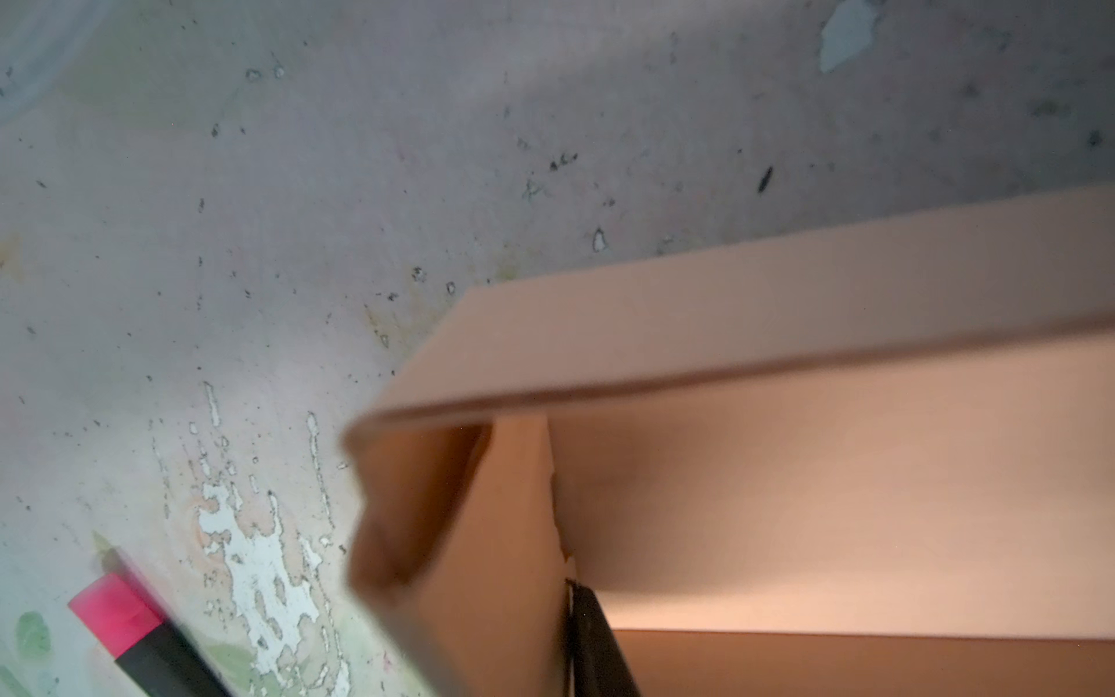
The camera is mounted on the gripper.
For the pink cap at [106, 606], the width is 3 cm.
